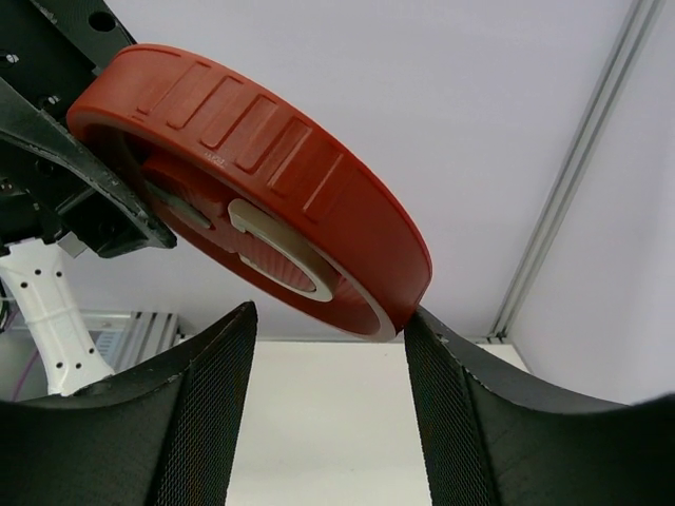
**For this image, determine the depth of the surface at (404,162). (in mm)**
728

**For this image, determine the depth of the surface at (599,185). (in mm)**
710

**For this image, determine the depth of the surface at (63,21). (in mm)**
137

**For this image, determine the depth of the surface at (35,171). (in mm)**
149

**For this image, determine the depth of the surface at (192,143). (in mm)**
88

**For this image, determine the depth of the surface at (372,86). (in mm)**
653

